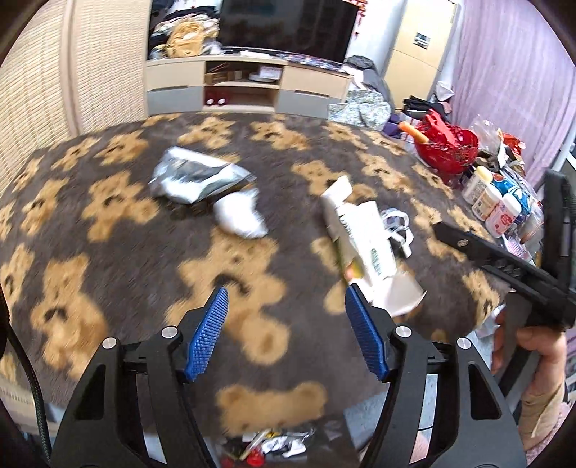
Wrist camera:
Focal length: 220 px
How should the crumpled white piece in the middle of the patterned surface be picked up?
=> Close the jaws gently around its raised middle and lift it straight up.
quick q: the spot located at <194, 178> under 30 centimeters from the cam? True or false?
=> true
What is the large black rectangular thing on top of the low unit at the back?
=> A flat-screen TV
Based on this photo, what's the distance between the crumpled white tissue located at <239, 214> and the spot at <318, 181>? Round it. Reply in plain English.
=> The estimated distance from the spot at <318, 181> to the crumpled white tissue located at <239, 214> is 15 centimeters.
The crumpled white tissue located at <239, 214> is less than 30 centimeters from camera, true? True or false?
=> true
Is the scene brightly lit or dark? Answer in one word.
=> Bright
